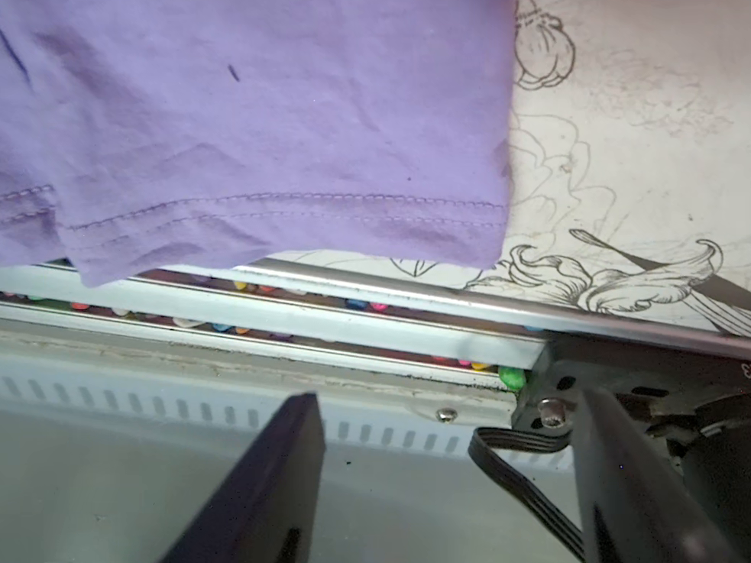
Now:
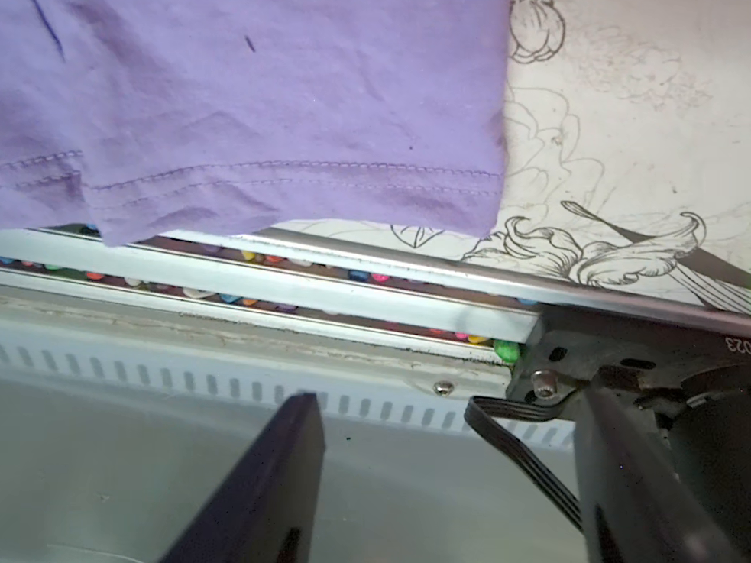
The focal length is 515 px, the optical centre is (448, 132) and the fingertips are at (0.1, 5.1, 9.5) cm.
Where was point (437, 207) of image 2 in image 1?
[438, 240]
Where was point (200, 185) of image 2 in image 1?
[185, 220]
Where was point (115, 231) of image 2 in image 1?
[94, 272]
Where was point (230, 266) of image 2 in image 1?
[221, 296]
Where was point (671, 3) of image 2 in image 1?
[690, 25]
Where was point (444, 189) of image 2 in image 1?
[445, 220]
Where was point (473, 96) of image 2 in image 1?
[476, 127]
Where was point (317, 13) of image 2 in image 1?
[305, 40]
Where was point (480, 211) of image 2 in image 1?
[483, 244]
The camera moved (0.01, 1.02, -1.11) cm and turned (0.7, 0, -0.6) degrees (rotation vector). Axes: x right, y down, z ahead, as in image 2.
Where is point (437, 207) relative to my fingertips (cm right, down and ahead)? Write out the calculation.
In image 1: (438, 240)
Lens distortion: small
Without the rotation = (438, 240) rotated by (-0.7, 0, 0.6) degrees = (437, 246)
Shift in y = 246 − 207 = 39 px
Pixels from centre = 246 − 132 = 114 px
Depth = (focal length × move down − pixels from centre × move ahead) ÷ shift = (515 × 1.02 − 114 × (-1.11)) ÷ 39 = (525.3 − (-126.54)) ÷ 39 = 651.84 ÷ 39 = 16.7 cm
Right of the camera = (x − centre x) × depth ÷ focal length = (437 − 448) × 16.7 ÷ 515 = -0.4 cm
Down from the camera = (y − centre y) × depth ÷ focal length = (207 − 132) × 16.7 ÷ 515 = 2.4 cm
From the fingertips = (right, down, depth) − fingertips = (-0.4, 2.4, 16.7) − (0.1, 5.1, 9.5) = (-0.5, -2.7, 7.2) cm
Between the fingers? no
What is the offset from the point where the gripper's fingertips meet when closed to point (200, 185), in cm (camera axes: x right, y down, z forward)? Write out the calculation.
In image 1: (185, 220)
Lens distortion: small
Without the rotation = (185, 220) rotated by (-0.7, 0, 0.6) degrees = (183, 224)
Shift in y = 224 − 185 = 39 px
Pixels from centre = 224 − 132 = 92 px
Depth = (focal length × move down − pixels from centre × move ahead) ÷ shift = (515 × 1.02 − 92 × (-1.11)) ÷ 39 = (525.3 − (-102.12)) ÷ 39 = 627.42 ÷ 39 = 16.1 cm
Right of the camera ≈ -7.7 cm
Down from the camera ≈ 1.5 cm
From the fingertips = (right, down, depth) − fingertips = (-7.7, 1.5, 16.1) − (0.1, 5.1, 9.5) = (-7.8, -3.6, 6.6) cm
Between the fingers? no
